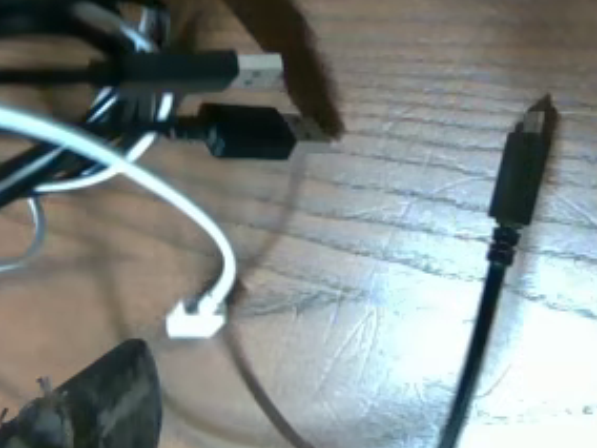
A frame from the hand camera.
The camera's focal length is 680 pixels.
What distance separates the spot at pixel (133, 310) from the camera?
23 cm.
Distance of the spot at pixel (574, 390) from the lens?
17 cm.
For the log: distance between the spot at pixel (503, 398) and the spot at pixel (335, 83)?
They're about 9 cm apart.
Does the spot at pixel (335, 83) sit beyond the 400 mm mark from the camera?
No
